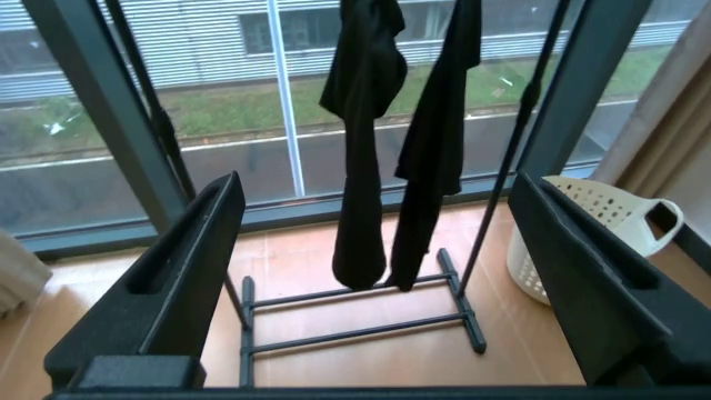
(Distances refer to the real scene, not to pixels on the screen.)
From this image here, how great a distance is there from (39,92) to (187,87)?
48.1cm

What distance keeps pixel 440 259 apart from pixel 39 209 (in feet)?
5.56

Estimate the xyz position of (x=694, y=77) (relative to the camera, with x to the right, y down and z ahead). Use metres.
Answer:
(1.020, -0.367, 1.059)

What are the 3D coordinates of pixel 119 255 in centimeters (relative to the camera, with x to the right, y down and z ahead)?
(-101.7, 23.9, 155.8)

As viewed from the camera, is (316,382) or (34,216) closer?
(316,382)

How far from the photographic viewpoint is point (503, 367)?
3.725 ft

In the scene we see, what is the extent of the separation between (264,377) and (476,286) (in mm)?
806

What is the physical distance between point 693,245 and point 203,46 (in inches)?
76.69

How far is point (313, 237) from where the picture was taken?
5.024 ft

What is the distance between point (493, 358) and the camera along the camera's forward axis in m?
1.16

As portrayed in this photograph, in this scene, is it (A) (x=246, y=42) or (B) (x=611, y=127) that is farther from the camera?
(B) (x=611, y=127)

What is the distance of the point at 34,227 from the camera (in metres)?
1.58

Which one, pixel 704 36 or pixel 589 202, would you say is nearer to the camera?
pixel 704 36

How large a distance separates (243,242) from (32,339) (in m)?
0.81

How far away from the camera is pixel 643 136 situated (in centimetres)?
122.4

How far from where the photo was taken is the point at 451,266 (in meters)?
1.38

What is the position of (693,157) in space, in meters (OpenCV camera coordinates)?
(1.241, -0.157, 1.289)

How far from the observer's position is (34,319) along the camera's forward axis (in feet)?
4.42

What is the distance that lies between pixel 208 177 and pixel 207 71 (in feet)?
1.48

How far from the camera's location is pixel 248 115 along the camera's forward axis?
1.33 m

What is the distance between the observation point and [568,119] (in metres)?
1.34
